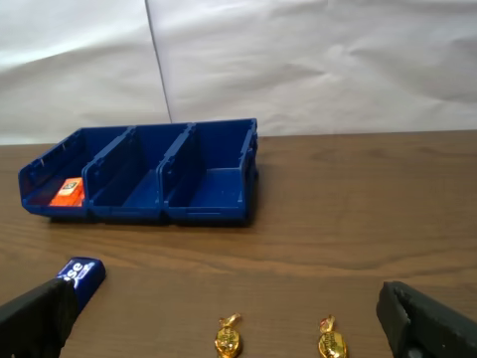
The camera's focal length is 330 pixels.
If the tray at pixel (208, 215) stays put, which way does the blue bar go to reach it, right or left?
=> right
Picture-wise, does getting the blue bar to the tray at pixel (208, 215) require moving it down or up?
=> up
